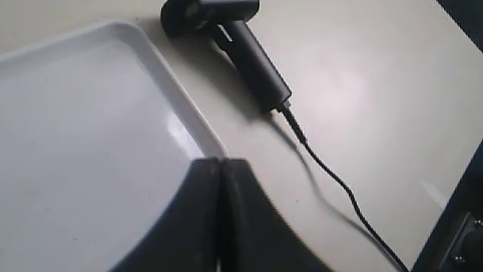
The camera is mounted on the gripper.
If the tray at (x=22, y=157) were slid sideways to the nearer side edge of the photo, which edge would it reach, right or left?
Answer: Left.
If this photo were printed as a transparency, would the tray at (x=22, y=157) appear on the left or right when viewed face-up?
Answer: Left.
